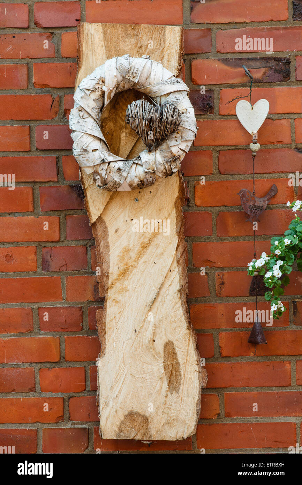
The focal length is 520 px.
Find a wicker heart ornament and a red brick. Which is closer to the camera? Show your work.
Wicker heart ornament: pixel (152, 120), depth ≈ 115.0 cm
Red brick: pixel (246, 435), depth ≈ 134.2 cm
Depths: 115.0 < 134.2
Answer: wicker heart ornament
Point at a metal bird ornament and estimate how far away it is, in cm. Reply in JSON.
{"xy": [255, 202], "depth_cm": 131.5}
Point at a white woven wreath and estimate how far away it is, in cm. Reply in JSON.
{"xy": [93, 135], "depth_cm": 119.4}
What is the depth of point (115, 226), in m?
1.279
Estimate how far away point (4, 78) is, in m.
1.334
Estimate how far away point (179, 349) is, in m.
1.274
